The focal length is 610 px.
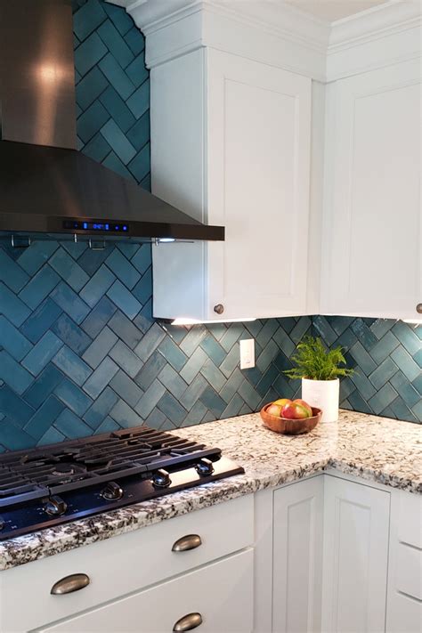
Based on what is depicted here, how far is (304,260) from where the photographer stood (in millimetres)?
2303

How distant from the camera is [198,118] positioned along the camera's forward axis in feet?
6.49

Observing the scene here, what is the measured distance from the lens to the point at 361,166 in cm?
224

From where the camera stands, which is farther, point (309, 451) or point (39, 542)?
point (309, 451)

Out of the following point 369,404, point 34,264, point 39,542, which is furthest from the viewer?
point 369,404

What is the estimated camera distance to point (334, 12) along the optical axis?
2.11 meters

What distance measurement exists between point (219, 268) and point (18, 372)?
718 mm

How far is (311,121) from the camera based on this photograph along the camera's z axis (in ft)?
7.45

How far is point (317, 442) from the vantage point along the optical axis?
2.12 meters

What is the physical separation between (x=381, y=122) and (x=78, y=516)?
164 cm

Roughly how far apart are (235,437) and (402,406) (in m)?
0.71

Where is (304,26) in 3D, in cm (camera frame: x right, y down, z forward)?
(33, -101, 214)

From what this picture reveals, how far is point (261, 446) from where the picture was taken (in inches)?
81.9

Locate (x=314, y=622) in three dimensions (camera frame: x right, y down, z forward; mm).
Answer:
(346, 1021, 2045)

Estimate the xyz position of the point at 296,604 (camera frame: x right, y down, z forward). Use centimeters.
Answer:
(27, 93, 197)

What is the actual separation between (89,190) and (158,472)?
0.80m

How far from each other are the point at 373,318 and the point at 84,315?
1.17 metres

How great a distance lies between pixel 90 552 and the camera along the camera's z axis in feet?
4.75

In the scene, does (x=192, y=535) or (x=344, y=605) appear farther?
(x=344, y=605)

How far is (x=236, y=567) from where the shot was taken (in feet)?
5.77

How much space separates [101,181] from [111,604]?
111cm

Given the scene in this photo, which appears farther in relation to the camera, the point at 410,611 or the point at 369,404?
the point at 369,404

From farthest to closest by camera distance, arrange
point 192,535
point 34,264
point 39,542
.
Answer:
point 34,264, point 192,535, point 39,542
